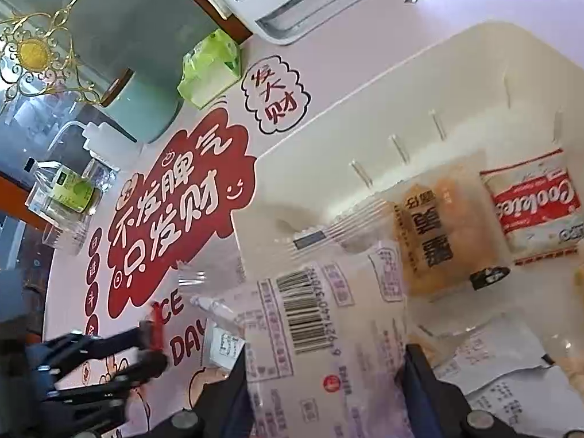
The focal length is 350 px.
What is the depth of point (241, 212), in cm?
24.2
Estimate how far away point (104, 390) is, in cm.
20.2
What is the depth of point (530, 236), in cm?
19.9
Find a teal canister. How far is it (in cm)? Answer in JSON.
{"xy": [139, 105], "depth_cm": 52.1}
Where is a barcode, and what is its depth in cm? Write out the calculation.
Pixel: (296, 286)
Edge pixels: (293, 272), (314, 350)
Apparent size = √((314 - 293)² + (350 - 272)²) = 81 px
Actual size ≈ 2.7 cm
Depth = focal length · actual size / apparent size = 350 · 2.7 / 81 = 11.7 cm
